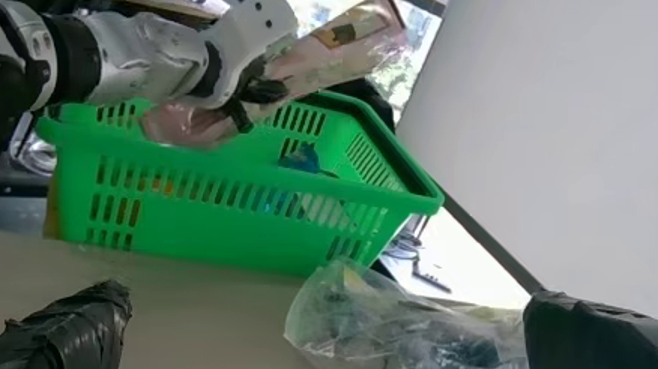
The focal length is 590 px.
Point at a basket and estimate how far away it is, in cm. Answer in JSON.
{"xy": [241, 203], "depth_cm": 51.4}
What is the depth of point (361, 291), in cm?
48.9
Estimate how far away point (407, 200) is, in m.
0.521
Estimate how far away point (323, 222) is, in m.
0.539
